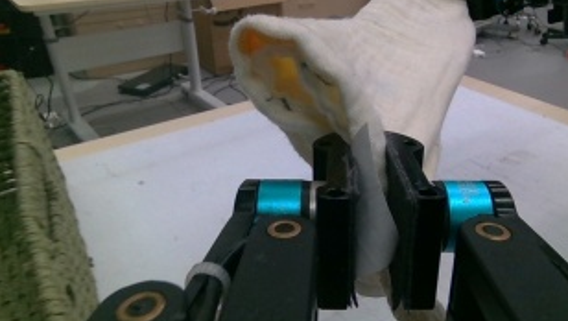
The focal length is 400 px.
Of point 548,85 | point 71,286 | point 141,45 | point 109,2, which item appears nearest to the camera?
point 71,286

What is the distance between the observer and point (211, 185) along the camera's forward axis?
0.425 meters

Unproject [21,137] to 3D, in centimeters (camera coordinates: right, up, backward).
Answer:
(-16.1, 1.5, -26.4)

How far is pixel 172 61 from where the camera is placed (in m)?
2.522

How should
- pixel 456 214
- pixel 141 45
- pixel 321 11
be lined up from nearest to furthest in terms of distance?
pixel 456 214 < pixel 141 45 < pixel 321 11

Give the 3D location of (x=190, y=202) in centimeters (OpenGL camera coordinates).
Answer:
(-8.9, -4.0, -40.2)

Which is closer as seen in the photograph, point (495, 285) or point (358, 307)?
point (495, 285)

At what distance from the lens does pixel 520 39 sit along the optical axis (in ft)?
10.889

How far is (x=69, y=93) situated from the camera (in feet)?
5.960

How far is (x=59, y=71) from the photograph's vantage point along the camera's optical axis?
1.756 m

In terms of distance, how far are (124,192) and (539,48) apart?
361.1 centimetres

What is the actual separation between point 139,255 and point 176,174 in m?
0.120

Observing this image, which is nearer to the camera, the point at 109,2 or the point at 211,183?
the point at 211,183

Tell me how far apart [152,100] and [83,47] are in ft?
1.714

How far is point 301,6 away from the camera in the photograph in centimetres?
309.4

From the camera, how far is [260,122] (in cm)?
54.1

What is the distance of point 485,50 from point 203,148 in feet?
10.560

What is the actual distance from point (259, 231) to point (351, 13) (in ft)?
11.841

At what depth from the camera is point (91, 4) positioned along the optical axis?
134.6cm

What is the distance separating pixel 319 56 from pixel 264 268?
0.070 m

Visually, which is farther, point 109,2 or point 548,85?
point 548,85

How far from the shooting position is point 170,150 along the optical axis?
48.9 cm

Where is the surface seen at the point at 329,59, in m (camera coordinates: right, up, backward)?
(0.013, 0.029, -0.113)
